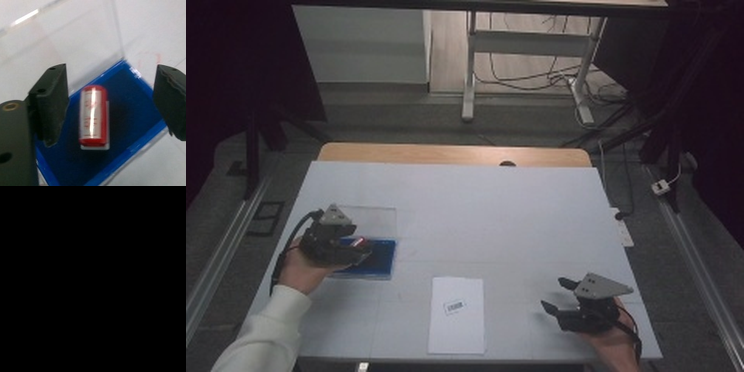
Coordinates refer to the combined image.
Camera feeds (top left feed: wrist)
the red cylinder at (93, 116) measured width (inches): 1
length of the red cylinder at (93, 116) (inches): 2
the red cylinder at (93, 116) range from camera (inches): 5
